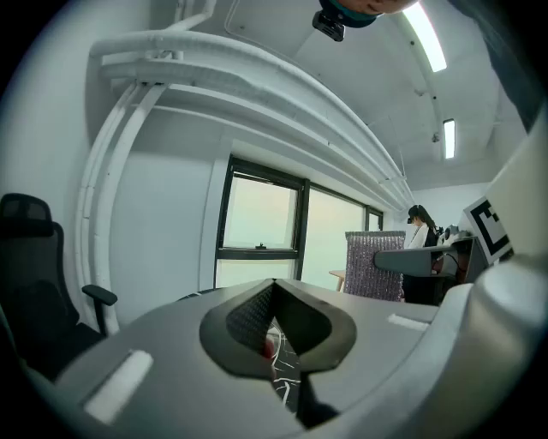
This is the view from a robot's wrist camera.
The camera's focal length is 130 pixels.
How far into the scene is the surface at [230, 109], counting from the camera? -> approximately 781 millimetres
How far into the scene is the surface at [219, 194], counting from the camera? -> approximately 798 millimetres
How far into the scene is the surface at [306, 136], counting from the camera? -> approximately 1051 millimetres
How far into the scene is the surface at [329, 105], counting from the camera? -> approximately 669 millimetres
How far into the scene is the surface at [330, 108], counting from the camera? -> approximately 689 millimetres
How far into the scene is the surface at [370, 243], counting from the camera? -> approximately 161 millimetres
